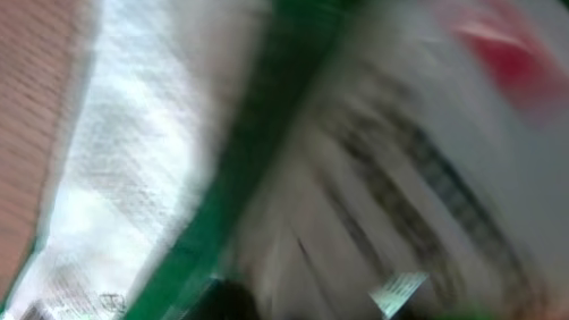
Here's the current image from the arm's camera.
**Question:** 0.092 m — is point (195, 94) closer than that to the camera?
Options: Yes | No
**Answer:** No

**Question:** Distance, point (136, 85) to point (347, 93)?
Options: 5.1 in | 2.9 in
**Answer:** 2.9 in

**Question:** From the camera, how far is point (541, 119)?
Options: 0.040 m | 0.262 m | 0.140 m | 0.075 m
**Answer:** 0.140 m

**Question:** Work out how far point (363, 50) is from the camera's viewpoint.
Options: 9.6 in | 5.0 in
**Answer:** 5.0 in

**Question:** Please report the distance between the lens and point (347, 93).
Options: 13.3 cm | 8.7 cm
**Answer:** 13.3 cm

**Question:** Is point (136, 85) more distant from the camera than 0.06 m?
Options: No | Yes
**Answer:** Yes

